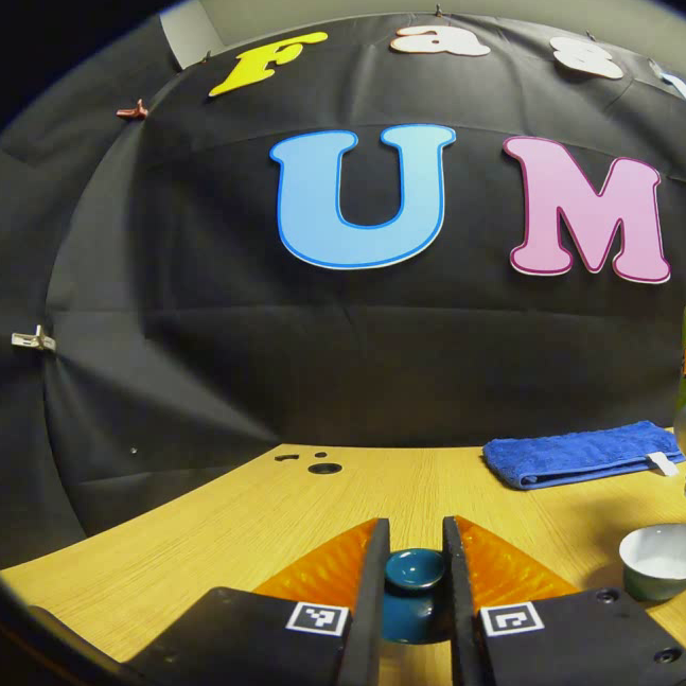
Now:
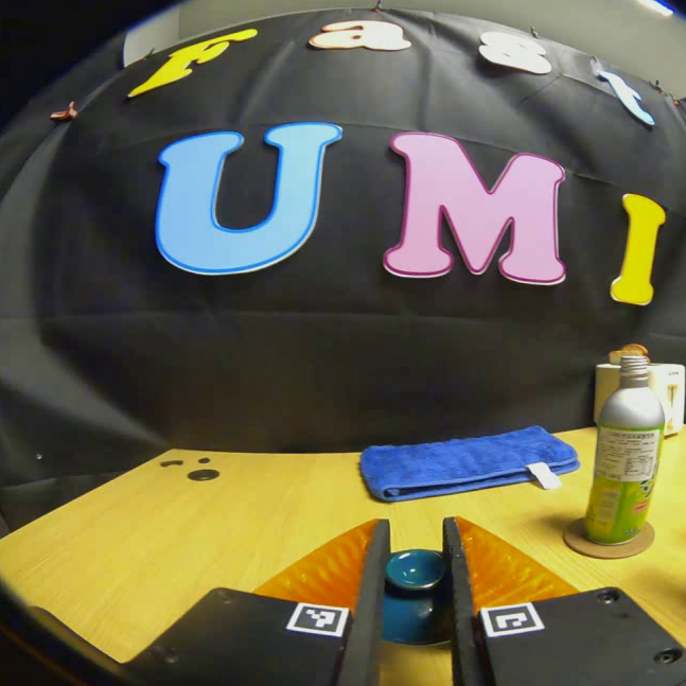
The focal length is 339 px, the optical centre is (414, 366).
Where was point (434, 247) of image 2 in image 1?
[555, 246]
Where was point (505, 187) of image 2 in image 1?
[611, 189]
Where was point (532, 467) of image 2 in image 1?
[652, 456]
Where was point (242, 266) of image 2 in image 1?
[374, 262]
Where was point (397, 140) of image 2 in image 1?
[508, 143]
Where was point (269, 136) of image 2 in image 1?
[385, 136]
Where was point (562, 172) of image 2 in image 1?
[658, 175]
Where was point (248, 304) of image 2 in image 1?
[379, 299]
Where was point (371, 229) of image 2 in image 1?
[494, 228]
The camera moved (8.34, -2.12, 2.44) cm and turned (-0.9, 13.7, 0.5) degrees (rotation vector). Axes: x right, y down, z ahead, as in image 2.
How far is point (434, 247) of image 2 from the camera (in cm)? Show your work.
In image 1: (555, 246)
Lens distortion: too large to triangulate
Depth ≈ 55.8 cm
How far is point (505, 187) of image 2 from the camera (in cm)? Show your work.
In image 1: (611, 189)
Lens distortion: too large to triangulate
Depth ≈ 54.9 cm
